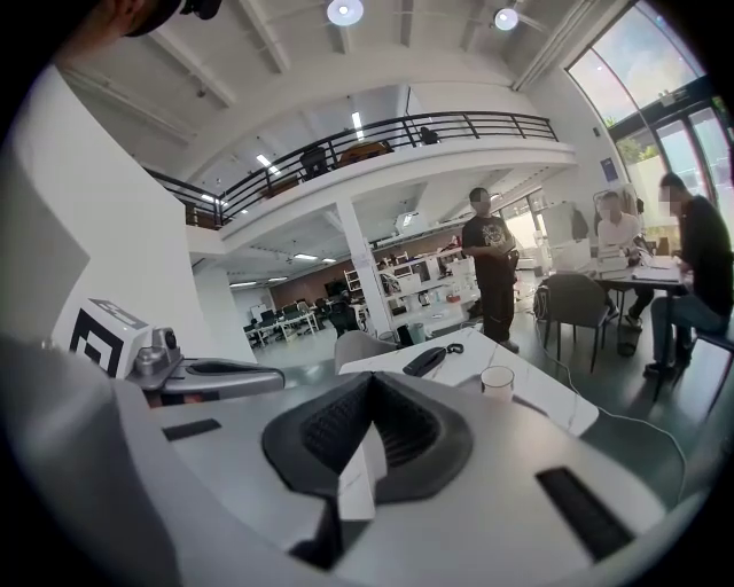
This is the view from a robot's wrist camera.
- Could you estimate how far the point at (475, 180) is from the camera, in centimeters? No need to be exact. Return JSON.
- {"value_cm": 326}
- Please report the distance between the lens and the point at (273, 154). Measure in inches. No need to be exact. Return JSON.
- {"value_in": 166}
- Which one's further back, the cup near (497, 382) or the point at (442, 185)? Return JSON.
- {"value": "point at (442, 185)"}
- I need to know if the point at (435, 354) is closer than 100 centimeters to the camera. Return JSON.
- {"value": true}
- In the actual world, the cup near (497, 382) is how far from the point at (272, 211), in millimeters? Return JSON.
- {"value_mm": 3181}
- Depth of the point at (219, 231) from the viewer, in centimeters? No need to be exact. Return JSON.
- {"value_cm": 248}
